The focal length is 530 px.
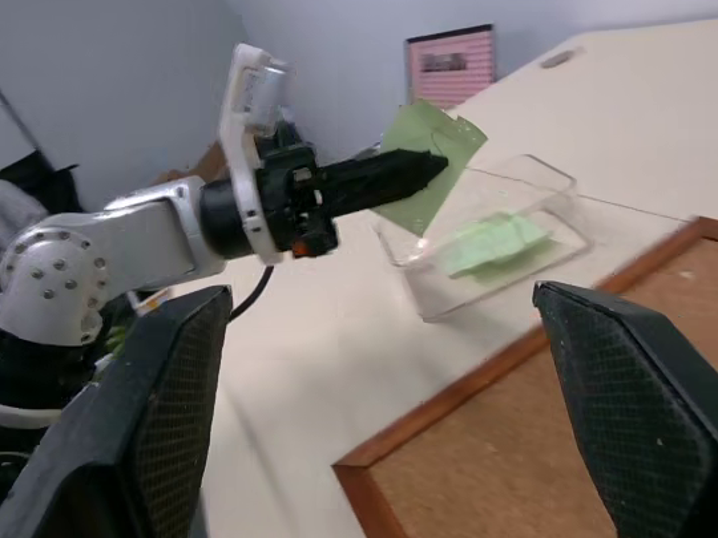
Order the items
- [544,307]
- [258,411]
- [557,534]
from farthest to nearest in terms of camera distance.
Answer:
[258,411] → [557,534] → [544,307]

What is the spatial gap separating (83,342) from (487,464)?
0.711ft

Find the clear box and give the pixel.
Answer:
(497, 247)

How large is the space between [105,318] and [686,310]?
32.1 centimetres

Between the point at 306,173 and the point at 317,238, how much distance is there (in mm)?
35

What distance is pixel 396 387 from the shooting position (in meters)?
0.344

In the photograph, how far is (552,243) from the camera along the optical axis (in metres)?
0.392

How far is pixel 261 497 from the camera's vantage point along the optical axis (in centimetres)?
31.5

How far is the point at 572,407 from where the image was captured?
0.298 ft

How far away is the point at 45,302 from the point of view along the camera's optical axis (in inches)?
9.88

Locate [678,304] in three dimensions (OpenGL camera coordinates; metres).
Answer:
(0.179, -0.020, -0.301)

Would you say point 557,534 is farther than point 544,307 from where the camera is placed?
Yes

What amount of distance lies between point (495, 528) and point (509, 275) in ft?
0.627

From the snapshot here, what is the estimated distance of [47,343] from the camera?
0.256 m

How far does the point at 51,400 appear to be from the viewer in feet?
0.875

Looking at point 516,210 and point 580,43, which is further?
point 580,43

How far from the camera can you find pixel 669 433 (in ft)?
0.212

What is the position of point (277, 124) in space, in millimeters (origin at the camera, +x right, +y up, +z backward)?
(-44, 78, -278)
